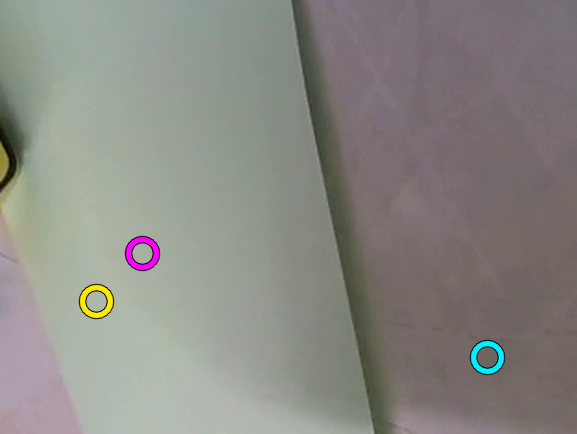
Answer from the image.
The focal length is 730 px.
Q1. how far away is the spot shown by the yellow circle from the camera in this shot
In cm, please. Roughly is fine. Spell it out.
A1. Fourteen centimetres

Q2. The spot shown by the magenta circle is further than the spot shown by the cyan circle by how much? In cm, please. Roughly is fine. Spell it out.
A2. Four centimetres

